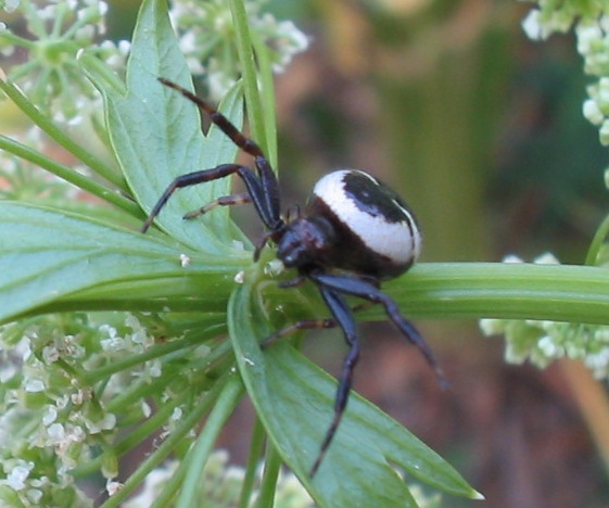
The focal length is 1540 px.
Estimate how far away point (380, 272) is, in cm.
7.2
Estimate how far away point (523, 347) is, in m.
0.081
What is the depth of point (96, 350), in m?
0.070
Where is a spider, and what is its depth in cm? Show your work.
Location: (324, 244)
Edges: (161, 78), (444, 384)
Span in pixels = √((444 - 161)² + (384 - 78)²) = 417 px
Actual span ≈ 2.0 cm
Distance from the camera = focal length × actual span / span in pixels = 1540 × 2.0 / 417 = 7.4 cm
